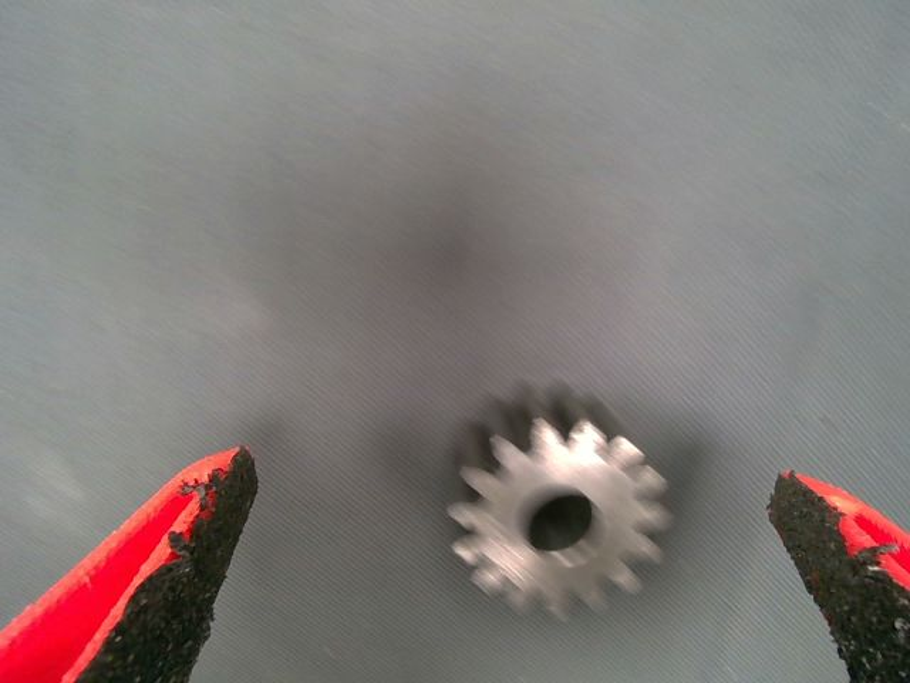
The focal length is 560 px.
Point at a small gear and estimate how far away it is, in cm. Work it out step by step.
Pixel: (586, 470)
Edges: (479, 497), (649, 538)
Span in pixels = sqrt((649 - 479)**2 + (538 - 497)**2) = 175 px
Actual span ~ 3.5 cm
Depth = focal length * actual span / span in pixels = 560 * 3.5 / 175 = 11.2 cm
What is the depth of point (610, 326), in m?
0.122
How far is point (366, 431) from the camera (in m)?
0.124
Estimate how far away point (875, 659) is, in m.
0.070
